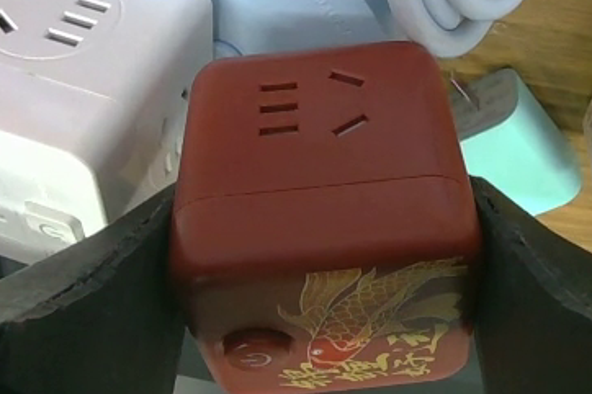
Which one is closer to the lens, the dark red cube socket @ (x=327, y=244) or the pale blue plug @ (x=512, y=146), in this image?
the dark red cube socket
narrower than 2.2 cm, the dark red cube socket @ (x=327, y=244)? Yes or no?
no
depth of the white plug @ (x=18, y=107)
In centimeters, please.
12.8 cm
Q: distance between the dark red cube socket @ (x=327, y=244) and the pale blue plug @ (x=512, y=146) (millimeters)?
105 mm
